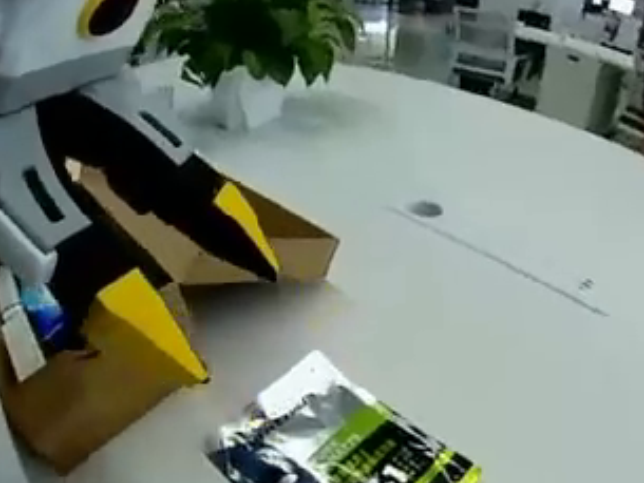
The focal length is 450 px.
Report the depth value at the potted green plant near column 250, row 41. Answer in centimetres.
Somewhere near 70.0 cm.
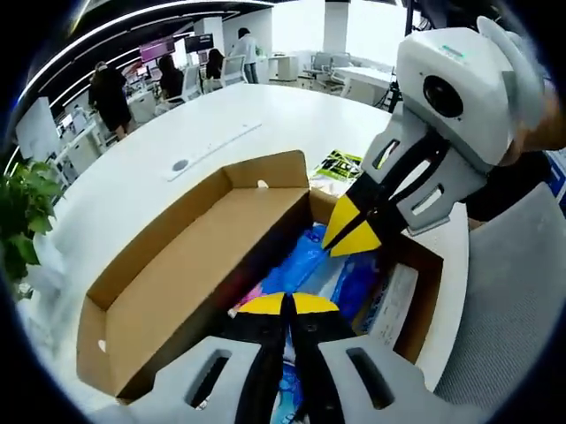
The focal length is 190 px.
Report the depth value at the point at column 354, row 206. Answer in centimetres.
Somewhere near 12.8 cm.
